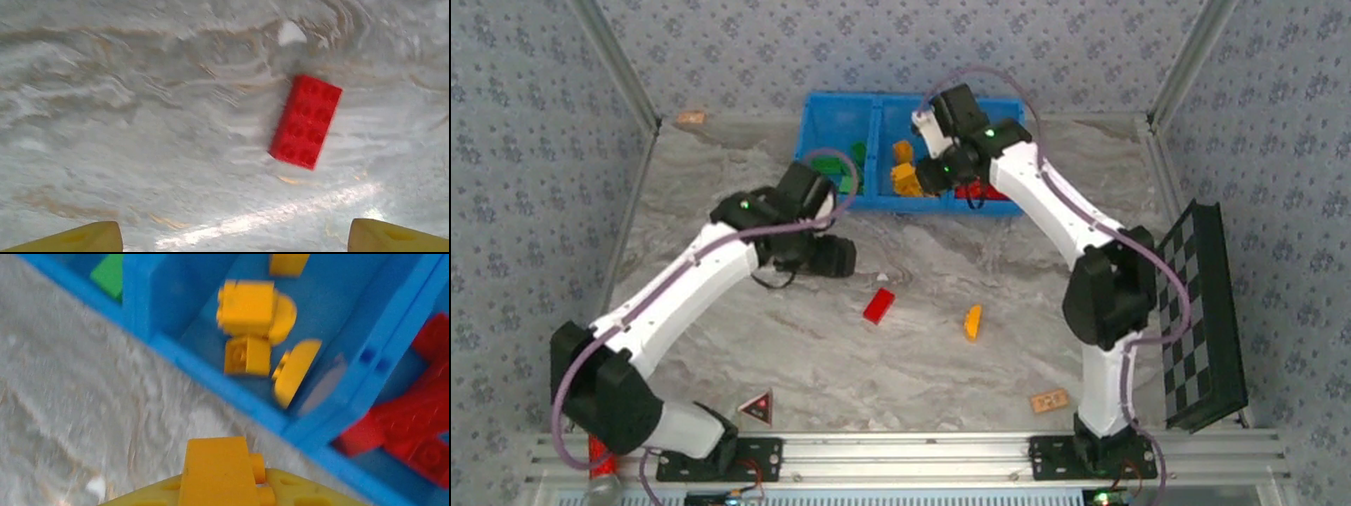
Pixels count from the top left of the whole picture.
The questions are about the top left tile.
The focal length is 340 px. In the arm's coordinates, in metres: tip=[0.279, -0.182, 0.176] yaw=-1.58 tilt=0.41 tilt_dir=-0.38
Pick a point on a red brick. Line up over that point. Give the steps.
Red brick: pixel (306, 121)
Spot straight below the gripper: (200, 147)
Offset right in the picture: about 0.075 m
Offset up in the picture: about 0.019 m
Picture right, in the arm's axes = (cos(yaw), sin(yaw)) = (cos(-1.58), sin(-1.58)) = (-0.009, -1.000)
Picture up, in the arm's axes = (-sin(yaw), cos(yaw)) = (1.000, -0.009)
Move = offset right * picture right + offset up * picture up = 0.075 * (-0.009, -1.000) + 0.019 * (1.000, -0.009) = (0.018, -0.075) m
Goal = tip + move = (0.279, -0.182) + (0.018, -0.075) = (0.297, -0.257) m
Length of the move = sqrt(0.018^2 + (-0.075)^2) = 0.077 m
Already lined up (within 0.02 m)? 0.077 >= 0.02, so no
